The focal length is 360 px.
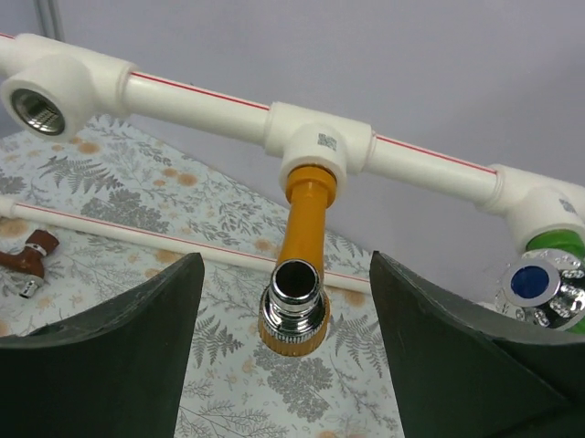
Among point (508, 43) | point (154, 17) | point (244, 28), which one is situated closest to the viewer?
point (508, 43)

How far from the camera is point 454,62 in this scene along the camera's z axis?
0.475 m

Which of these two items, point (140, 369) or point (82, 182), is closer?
point (140, 369)

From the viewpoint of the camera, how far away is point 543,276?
14.7 centimetres

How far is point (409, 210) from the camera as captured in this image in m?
0.630

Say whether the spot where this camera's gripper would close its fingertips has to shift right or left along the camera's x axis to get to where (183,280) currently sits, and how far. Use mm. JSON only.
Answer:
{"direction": "left", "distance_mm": 35}

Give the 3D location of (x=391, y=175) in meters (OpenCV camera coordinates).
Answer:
(0.065, -0.029, 0.229)

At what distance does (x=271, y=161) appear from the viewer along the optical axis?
70.7 centimetres

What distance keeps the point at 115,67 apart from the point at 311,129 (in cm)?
12.0

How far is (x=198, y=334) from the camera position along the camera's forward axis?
1.685ft

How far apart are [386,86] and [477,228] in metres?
0.280

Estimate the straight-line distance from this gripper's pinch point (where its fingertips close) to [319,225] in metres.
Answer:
0.028

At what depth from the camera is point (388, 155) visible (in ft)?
0.728

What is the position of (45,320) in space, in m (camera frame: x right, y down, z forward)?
(-0.330, 0.135, 0.476)

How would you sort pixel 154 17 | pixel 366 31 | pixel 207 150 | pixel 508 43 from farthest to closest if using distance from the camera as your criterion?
pixel 207 150 > pixel 154 17 > pixel 366 31 > pixel 508 43

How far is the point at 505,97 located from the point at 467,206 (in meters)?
0.179

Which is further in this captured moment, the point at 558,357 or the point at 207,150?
the point at 207,150

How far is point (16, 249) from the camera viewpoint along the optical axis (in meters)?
0.539

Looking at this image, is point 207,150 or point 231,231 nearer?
point 231,231

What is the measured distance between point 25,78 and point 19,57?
0.028 m

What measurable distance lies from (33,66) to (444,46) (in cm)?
46.6

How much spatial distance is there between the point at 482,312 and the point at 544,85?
49.2cm

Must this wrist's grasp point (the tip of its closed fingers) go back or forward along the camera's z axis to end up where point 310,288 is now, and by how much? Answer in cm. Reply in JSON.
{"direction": "back", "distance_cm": 2.6}

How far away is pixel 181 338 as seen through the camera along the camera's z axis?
4.75 inches

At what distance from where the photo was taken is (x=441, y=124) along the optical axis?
0.528 metres

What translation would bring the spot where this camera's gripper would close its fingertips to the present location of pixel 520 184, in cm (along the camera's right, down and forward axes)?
(14.7, -4.0, 7.5)

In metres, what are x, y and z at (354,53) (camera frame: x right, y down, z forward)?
(0.093, -0.246, 0.525)
